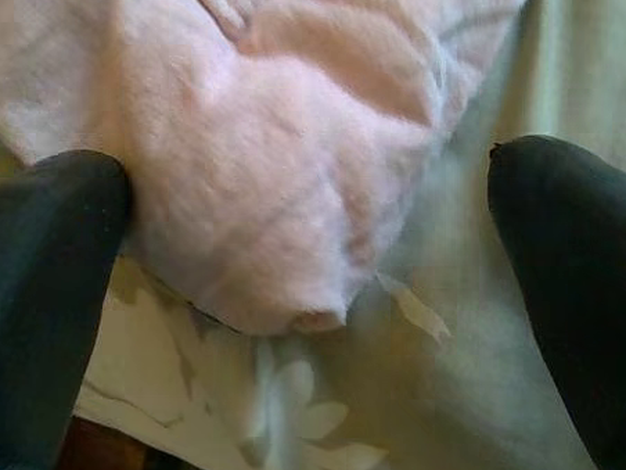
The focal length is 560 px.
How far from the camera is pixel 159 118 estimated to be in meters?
0.086

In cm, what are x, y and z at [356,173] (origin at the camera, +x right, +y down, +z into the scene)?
(0.7, -0.9, 8.7)

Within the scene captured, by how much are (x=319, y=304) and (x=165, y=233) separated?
28 mm

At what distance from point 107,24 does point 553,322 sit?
0.082 meters

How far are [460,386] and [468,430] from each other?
0.010m

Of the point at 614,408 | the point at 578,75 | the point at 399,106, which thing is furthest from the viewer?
the point at 578,75

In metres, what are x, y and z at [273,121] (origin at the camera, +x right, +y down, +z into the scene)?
(-0.006, -0.018, 0.086)

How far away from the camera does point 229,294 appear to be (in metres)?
0.093

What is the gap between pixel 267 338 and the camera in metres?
0.117

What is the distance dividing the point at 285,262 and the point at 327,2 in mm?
43

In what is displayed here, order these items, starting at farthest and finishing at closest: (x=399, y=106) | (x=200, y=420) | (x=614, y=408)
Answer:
(x=200, y=420), (x=399, y=106), (x=614, y=408)

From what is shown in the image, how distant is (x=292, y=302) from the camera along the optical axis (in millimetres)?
88

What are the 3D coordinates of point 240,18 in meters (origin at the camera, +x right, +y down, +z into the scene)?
(-0.012, -0.035, 0.089)

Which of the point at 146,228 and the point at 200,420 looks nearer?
the point at 146,228

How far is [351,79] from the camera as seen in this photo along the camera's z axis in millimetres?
89

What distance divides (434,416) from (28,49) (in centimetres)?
10.2

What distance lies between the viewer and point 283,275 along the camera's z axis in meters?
0.087

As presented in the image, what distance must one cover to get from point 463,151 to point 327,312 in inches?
1.79

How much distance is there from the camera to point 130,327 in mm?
126

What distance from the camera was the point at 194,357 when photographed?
12.3 centimetres

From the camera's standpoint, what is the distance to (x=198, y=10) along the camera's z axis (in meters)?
0.089

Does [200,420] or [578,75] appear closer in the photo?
[578,75]
